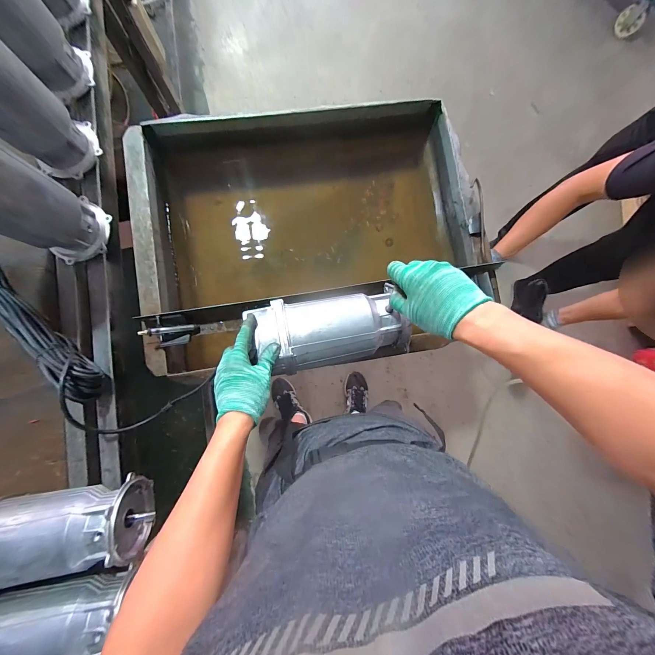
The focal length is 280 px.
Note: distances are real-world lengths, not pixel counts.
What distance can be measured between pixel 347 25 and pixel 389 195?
1.647 metres

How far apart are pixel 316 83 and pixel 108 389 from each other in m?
1.874

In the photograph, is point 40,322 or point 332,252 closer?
point 40,322

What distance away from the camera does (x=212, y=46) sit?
1560 mm

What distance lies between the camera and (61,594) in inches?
18.34

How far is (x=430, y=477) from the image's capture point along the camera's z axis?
32.2 cm

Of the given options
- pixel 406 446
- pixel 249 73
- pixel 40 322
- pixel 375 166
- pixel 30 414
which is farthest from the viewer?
pixel 249 73

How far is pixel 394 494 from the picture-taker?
281 millimetres

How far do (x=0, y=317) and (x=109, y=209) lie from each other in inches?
11.36

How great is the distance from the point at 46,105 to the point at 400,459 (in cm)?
80.3

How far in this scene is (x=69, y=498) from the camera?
0.479 m

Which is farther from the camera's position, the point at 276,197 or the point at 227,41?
the point at 227,41

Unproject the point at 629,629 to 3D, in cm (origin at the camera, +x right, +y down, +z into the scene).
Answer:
(14.9, 14.9, 13.8)

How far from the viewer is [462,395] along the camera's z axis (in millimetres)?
1396

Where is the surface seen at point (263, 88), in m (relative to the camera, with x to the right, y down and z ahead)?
(-0.353, -1.318, 1.552)

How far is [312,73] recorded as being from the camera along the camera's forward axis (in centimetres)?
159.9

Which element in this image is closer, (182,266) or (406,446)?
(406,446)

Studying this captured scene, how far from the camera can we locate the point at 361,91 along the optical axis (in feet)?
5.331

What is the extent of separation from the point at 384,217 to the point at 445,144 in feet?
0.743

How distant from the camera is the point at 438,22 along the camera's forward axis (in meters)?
1.661

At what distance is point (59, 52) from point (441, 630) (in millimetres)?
1005

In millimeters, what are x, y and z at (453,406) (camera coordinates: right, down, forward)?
(630, 396, 1406)

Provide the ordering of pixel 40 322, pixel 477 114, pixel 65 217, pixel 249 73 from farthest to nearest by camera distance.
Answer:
pixel 477 114 → pixel 249 73 → pixel 40 322 → pixel 65 217
